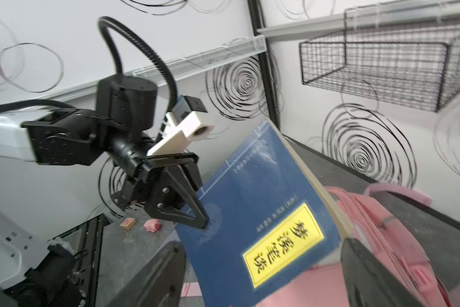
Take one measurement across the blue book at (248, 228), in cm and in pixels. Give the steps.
Physical span ≈ 12.7 cm
Endpoints: (211, 177), (288, 282)
Span in the image = √((288 − 211)² + (282 − 177)²) = 130 px
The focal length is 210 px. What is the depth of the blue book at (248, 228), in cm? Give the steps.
Distance = focal length × physical span / span in the image = 210 × 12.7 / 130 = 20.5 cm
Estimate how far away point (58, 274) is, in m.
0.42
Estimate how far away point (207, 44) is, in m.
0.79
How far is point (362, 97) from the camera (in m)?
0.61
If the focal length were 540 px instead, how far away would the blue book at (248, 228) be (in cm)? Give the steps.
Distance = focal length × physical span / span in the image = 540 × 12.7 / 130 = 52.8 cm
